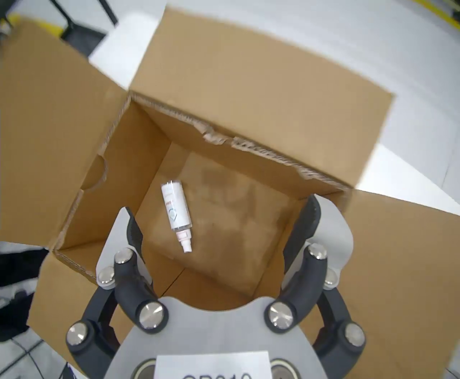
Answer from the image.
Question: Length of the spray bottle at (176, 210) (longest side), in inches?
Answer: 5.4

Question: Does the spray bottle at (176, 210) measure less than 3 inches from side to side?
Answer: yes

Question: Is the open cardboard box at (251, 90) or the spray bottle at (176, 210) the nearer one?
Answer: open cardboard box

